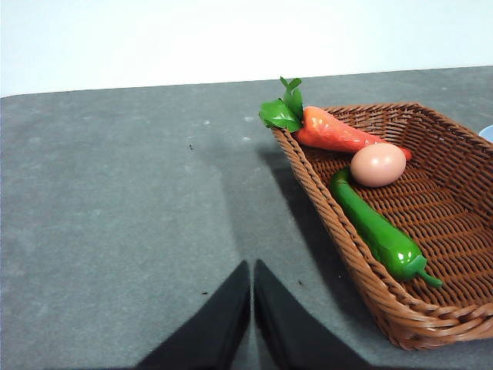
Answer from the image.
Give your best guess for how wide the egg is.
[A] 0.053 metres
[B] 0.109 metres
[A] 0.053 metres
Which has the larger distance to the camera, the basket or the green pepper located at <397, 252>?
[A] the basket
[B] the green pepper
[A] the basket
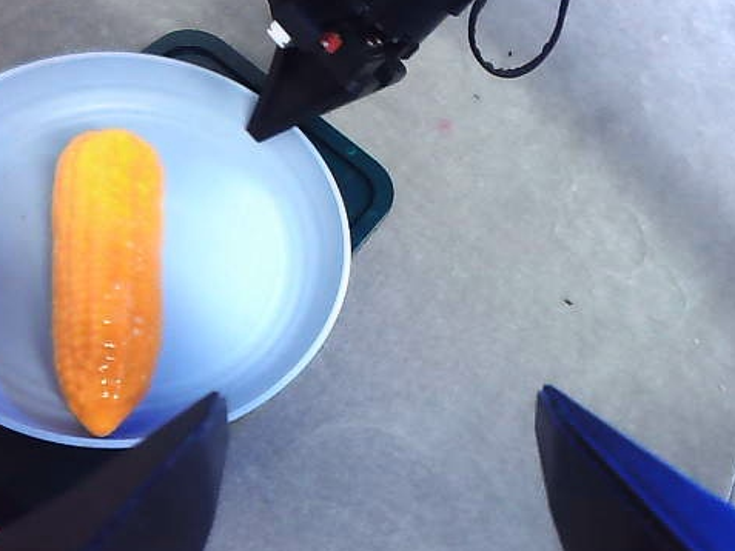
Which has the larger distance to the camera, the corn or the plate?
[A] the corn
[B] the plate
[B] the plate
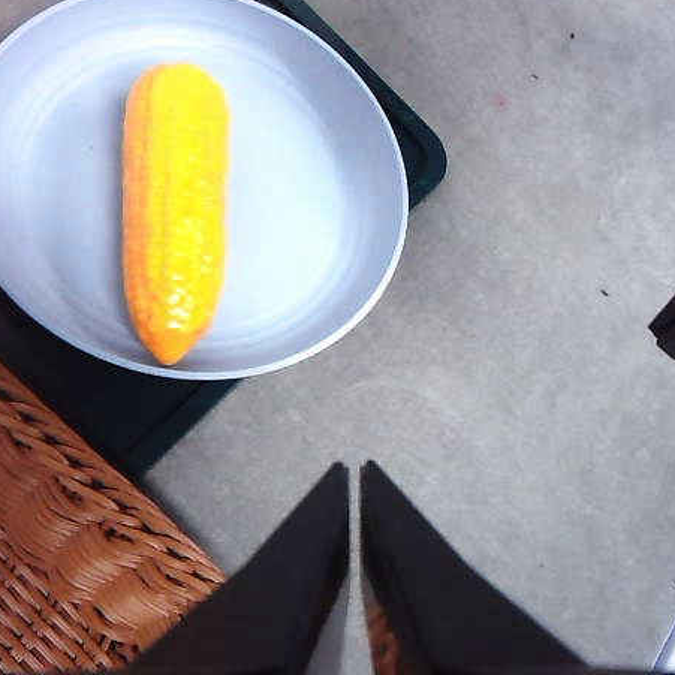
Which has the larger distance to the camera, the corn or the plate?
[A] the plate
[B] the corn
[A] the plate
